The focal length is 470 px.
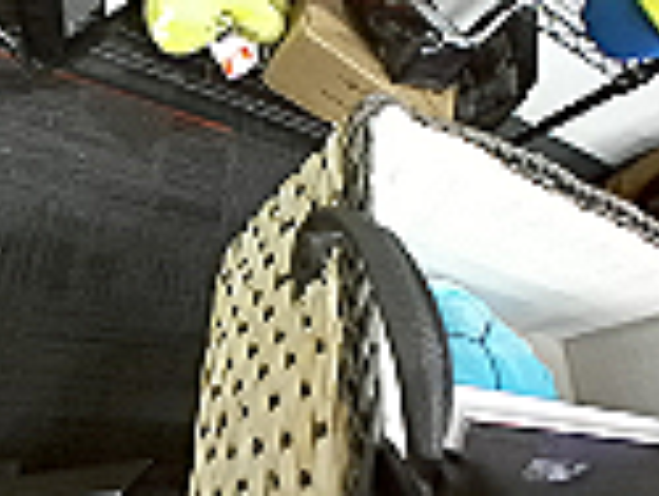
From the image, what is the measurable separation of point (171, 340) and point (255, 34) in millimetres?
533

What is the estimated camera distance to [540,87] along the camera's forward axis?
55.33 inches

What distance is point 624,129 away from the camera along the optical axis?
159.4cm

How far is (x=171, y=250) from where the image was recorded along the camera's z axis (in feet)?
2.83

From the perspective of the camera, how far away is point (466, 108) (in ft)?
3.09

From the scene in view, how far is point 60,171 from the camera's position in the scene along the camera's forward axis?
2.597 ft

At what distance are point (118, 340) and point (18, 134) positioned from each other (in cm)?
38.0

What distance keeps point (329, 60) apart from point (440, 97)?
0.23m

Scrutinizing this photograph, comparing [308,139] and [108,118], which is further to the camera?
[308,139]

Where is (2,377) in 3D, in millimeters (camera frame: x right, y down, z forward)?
(-475, 188, 664)

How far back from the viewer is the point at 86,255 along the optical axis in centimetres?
77.7

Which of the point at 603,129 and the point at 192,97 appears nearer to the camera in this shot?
the point at 192,97

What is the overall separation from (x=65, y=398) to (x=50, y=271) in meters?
0.20

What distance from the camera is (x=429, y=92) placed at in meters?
0.86

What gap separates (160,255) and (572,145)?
146.0 centimetres

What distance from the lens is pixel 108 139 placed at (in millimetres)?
854

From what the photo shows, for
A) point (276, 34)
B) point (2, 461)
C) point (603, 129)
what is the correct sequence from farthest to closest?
1. point (603, 129)
2. point (276, 34)
3. point (2, 461)

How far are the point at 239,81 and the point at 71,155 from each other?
320 millimetres

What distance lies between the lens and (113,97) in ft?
2.90

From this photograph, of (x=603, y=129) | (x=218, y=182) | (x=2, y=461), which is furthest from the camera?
(x=603, y=129)

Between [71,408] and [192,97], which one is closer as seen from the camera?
[71,408]

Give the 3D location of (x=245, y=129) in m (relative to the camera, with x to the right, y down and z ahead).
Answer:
(-0.185, -0.259, 1.037)

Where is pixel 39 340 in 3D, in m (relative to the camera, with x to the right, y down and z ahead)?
(-0.443, 0.141, 0.703)
